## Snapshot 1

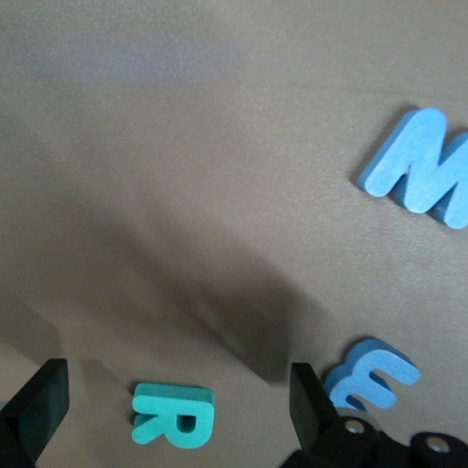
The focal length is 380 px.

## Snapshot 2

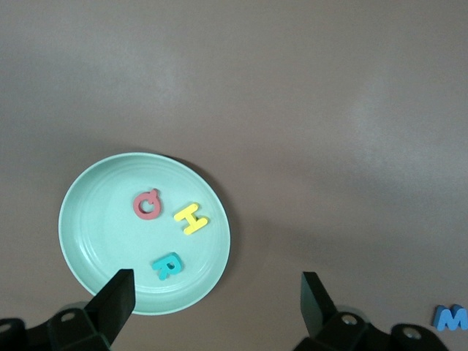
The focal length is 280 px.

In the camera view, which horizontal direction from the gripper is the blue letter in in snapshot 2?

right

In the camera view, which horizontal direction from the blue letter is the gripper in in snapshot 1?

left

